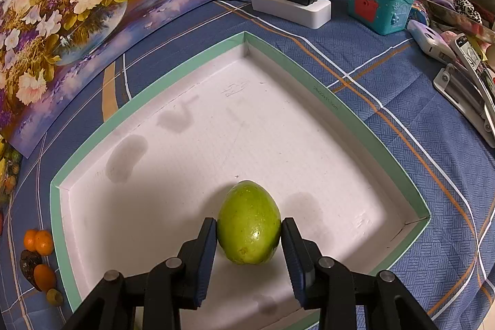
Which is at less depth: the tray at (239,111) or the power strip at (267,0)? the tray
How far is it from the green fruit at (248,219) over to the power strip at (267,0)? approximately 289 millimeters
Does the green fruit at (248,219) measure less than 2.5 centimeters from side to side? no
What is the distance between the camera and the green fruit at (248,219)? approximately 110 millimeters
